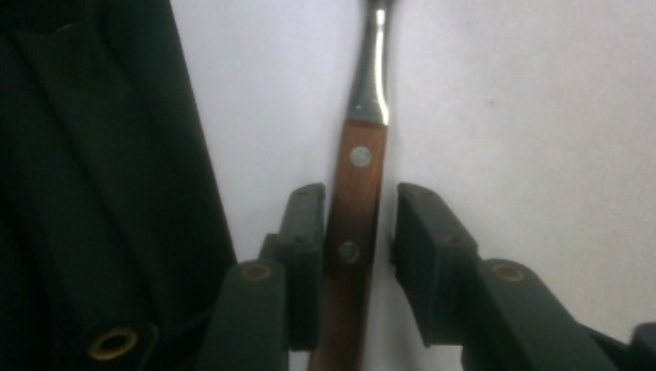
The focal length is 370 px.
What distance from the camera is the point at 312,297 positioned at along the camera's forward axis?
0.071 m

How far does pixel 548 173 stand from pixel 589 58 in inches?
1.45

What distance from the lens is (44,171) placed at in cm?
16.0

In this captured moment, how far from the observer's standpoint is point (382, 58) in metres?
0.115

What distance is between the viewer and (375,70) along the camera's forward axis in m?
0.114

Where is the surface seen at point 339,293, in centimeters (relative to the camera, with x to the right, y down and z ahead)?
(0.3, 2.6, 8.7)

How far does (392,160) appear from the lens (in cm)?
11.2

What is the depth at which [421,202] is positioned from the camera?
8.4 cm

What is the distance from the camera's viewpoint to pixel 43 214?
157mm

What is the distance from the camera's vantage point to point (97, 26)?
0.191 meters

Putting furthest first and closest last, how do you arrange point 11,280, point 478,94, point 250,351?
point 11,280, point 478,94, point 250,351

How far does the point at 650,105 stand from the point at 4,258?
0.235 metres

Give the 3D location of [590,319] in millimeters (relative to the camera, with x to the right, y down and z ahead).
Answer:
(75, 38, 104)

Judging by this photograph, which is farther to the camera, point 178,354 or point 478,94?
point 478,94

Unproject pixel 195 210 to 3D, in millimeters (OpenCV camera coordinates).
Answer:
(-60, 12, 166)

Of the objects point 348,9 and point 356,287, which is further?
point 348,9

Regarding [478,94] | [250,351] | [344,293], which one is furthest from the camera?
[478,94]

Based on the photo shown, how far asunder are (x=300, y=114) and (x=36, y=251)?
13.1 cm

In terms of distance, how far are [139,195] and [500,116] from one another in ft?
0.491

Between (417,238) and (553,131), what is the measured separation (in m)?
0.063

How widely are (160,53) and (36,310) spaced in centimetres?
12.8

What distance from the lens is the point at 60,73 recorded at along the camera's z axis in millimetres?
177

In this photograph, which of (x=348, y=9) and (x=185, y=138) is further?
(x=185, y=138)
